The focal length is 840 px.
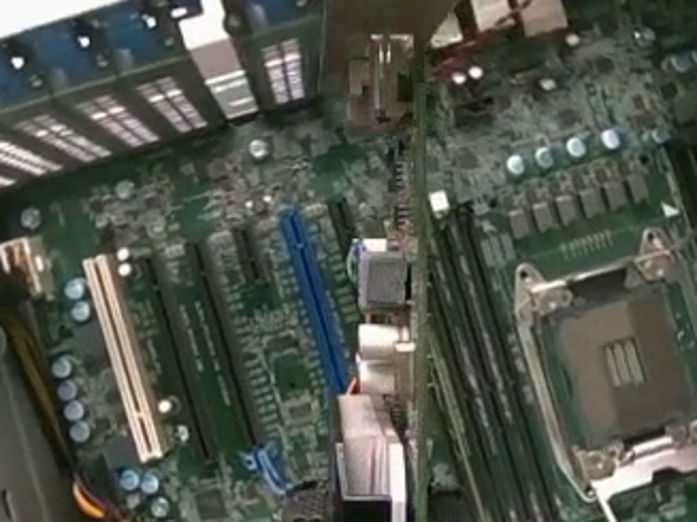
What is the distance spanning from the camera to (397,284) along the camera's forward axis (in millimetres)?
148

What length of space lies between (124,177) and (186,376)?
0.087 meters

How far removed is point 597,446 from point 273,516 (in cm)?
13.7

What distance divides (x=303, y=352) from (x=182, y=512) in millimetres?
83

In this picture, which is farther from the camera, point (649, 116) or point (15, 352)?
point (649, 116)

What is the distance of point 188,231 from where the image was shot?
1.152ft

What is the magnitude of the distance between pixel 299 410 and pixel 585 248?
137 mm

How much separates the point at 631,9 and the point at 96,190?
0.239 meters

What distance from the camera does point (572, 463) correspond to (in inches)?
13.72

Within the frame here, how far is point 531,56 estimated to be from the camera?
0.356 meters

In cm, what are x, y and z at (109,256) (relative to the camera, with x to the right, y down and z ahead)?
(-9.8, -0.2, 34.1)

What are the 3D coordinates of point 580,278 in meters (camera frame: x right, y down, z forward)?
(0.095, 0.007, 0.347)

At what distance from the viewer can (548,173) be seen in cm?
35.4

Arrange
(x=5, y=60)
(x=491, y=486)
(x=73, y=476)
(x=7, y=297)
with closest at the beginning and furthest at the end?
(x=5, y=60) < (x=7, y=297) < (x=73, y=476) < (x=491, y=486)

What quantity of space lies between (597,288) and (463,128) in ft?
0.286

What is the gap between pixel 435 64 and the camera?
0.350 m

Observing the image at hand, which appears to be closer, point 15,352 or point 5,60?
point 5,60

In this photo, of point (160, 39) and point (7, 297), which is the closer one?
point (160, 39)

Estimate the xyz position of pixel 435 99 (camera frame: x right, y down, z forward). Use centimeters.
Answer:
(3.6, -6.8, 35.4)

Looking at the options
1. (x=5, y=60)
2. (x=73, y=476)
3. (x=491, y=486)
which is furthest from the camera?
(x=491, y=486)

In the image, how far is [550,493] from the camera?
0.348 m

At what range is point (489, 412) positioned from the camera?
34.8cm

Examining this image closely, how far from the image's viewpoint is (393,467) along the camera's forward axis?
0.454 ft
